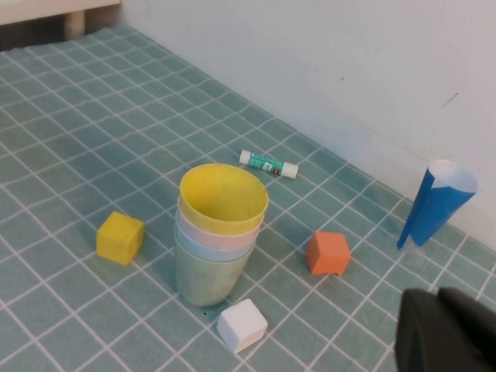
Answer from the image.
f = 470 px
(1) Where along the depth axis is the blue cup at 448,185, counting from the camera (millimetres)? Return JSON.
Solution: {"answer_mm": 503}
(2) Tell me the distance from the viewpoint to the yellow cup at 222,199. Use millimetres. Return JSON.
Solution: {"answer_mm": 440}
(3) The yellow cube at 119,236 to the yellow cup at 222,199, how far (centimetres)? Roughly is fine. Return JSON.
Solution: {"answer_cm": 13}
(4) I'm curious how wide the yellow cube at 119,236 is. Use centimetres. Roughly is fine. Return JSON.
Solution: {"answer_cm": 5}
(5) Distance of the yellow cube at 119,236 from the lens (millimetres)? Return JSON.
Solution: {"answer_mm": 488}
